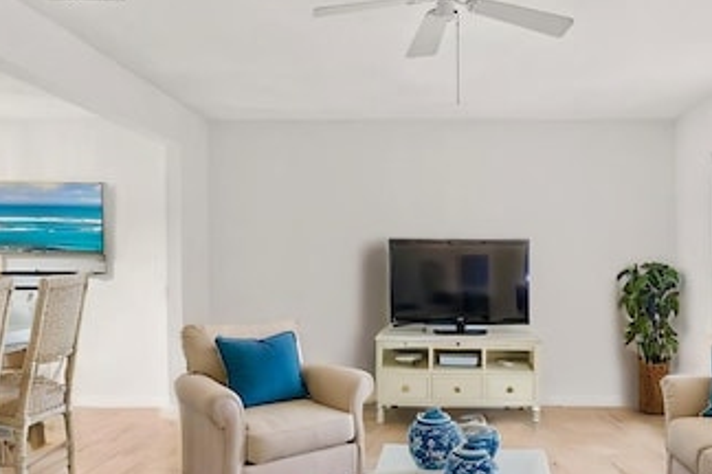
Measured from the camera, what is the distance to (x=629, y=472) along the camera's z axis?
3.95 meters

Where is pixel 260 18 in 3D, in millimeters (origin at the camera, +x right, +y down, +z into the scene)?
(-440, -1043, 3566)

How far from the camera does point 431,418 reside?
8.77 ft

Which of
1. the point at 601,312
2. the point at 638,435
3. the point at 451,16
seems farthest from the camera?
the point at 601,312

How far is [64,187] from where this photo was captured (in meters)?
5.93

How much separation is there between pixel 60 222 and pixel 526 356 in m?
3.79

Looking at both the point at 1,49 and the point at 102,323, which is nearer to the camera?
the point at 1,49

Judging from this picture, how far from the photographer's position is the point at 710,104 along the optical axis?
16.3ft

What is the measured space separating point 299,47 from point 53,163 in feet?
9.69

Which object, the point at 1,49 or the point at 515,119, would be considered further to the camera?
the point at 515,119

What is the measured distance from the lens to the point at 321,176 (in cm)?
603

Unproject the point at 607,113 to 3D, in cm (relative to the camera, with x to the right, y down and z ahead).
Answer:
(198, -97, 549)

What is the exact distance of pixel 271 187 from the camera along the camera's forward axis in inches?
239

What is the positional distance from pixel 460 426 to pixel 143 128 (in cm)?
304

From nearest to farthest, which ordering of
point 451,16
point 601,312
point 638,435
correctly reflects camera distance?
point 451,16 → point 638,435 → point 601,312

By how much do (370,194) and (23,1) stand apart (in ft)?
10.1

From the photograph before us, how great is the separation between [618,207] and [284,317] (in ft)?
9.49

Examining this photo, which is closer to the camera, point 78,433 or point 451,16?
point 451,16

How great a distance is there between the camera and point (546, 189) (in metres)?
5.80

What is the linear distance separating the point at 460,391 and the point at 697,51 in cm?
281

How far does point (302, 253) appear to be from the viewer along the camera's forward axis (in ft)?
19.7

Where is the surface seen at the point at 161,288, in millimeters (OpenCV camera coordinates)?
(-1521, 421, 5929)

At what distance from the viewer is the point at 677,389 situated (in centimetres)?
338
